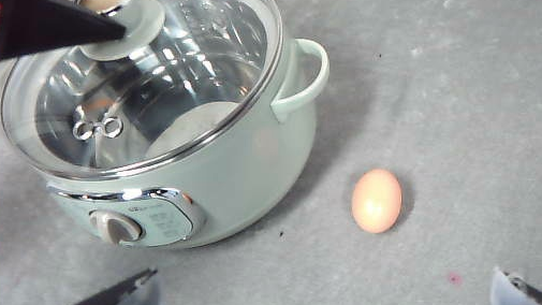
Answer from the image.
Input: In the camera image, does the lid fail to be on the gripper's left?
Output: no
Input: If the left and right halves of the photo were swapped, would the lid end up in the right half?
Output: yes
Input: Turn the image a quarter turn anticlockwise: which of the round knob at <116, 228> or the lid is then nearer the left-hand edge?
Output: the lid
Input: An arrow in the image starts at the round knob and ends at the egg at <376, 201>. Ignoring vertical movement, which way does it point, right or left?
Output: right
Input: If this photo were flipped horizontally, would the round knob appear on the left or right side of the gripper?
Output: right
